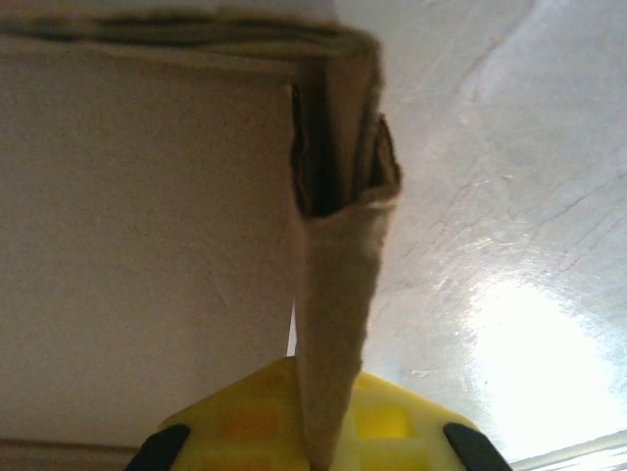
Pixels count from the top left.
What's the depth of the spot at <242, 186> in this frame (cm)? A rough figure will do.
Depth: 10 centimeters.
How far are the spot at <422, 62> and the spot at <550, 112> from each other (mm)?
I'd say 31 millimeters.
